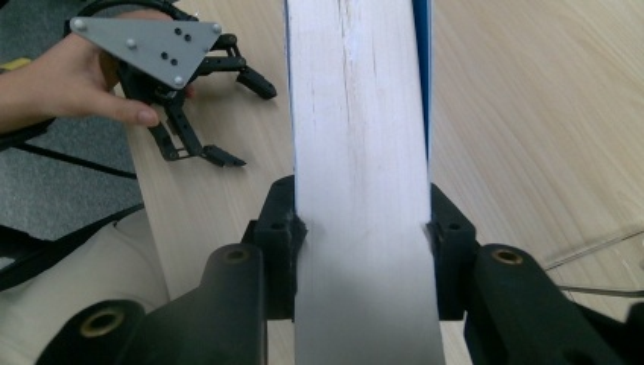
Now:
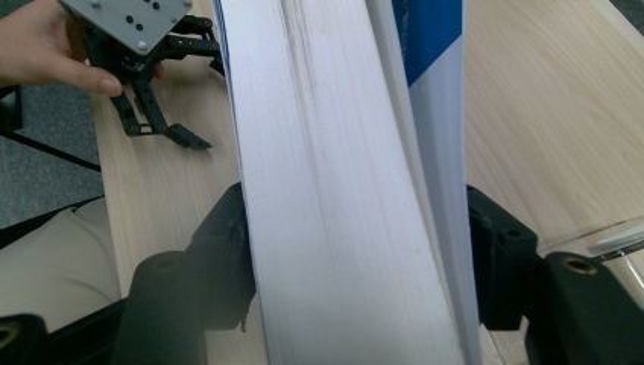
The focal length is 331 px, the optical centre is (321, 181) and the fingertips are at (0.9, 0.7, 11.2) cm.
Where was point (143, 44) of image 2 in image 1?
[179, 79]
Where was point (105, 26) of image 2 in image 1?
[142, 66]
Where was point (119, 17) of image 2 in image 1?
[154, 55]
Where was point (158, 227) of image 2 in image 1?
[200, 240]
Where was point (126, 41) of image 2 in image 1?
[163, 78]
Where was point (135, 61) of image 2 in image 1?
[169, 90]
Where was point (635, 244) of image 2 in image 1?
out of view
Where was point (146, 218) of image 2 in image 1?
[188, 235]
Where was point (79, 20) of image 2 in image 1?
[114, 58]
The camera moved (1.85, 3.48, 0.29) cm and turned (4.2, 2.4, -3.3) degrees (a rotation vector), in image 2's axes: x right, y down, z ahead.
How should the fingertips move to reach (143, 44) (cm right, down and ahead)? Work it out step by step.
In image 1: (179, 79)
Lens distortion: small
Without the rotation = (179, 79) rotated by (-4.2, -2.4, 3.3) degrees = (171, 95)
Shift in y = 95 - 44 = 51 px
Pixels from centre = 95 - 181 = -86 px
Depth = (focal length × move down - pixels from centre × move ahead) / shift = (331 × 3.48 - (-86) × 0.29) / 51 = (1151.88 - (-24.94)) / 51 = 1176.82 / 51 = 23.1 cm
Right of the camera = (x - centre x) × depth / focal length = (143 - 321) × 23.1 / 331 = -12.4 cm
Down from the camera = (y - centre y) × depth / focal length = (44 - 181) × 23.1 / 331 = -9.6 cm
From the fingertips = (right, down, depth) - fingertips = (-12.4, -9.6, 23.1) - (0.9, 0.7, 11.2) = (-13.3, -10.3, 11.9) cm
Between the fingers? no
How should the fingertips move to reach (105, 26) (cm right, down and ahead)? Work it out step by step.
In image 1: (142, 66)
Lens distortion: small
Without the rotation = (142, 66) rotated by (-4.2, -2.4, 3.3) degrees = (135, 80)
Shift in y = 80 - 26 = 54 px
Pixels from centre = 80 - 181 = -101 px
Depth = (focal length × move down - pixels from centre × move ahead) / shift = (331 × 3.48 - (-101) × 0.29) / 54 = (1151.88 - (-29.29)) / 54 = 1181.17 / 54 = 21.9 cm
Right of the camera ≈ -14.4 cm
Down from the camera ≈ -10.4 cm
From the fingertips = (right, down, depth) - fingertips = (-14.4, -10.4, 21.9) - (0.9, 0.7, 11.2) = (-15.3, -11.1, 10.7) cm
Between the fingers? no
